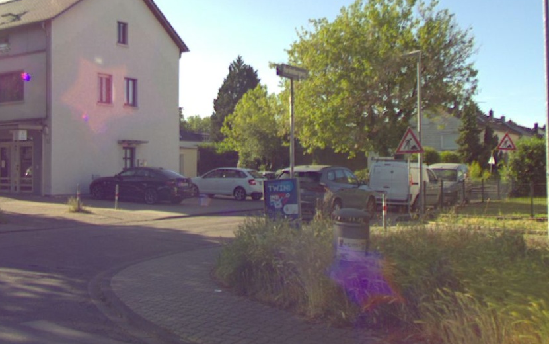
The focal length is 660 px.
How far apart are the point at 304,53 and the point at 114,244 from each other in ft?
106

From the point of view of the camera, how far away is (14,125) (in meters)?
25.4

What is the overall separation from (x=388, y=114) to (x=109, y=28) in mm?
20072

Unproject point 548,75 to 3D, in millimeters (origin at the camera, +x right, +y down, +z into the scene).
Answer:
(3986, -1404, 10780)

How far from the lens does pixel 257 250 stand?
7.83 metres

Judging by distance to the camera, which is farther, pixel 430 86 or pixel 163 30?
pixel 430 86

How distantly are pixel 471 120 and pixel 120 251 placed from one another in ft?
208

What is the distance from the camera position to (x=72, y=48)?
27394 millimetres

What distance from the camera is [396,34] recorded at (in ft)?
138

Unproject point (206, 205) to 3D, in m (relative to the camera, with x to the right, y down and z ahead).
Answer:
(-2.82, 1.34, 27.30)

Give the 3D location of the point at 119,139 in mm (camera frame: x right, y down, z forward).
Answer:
(-7228, -1461, 30099)

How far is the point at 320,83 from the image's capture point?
137 feet

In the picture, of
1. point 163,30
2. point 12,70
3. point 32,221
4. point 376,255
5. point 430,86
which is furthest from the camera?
point 430,86

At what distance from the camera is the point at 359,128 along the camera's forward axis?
1843 inches

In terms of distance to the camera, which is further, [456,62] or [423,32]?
[456,62]

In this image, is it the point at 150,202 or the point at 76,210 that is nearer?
the point at 76,210

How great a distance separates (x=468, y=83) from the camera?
46.5m

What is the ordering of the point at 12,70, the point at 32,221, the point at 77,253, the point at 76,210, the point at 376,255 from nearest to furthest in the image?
the point at 376,255 < the point at 77,253 < the point at 32,221 < the point at 76,210 < the point at 12,70

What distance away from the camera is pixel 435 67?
4367 cm

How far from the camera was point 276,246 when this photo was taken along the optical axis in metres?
8.03

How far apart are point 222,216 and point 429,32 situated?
2599 centimetres

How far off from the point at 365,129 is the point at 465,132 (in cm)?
3083

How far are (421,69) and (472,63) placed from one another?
417cm
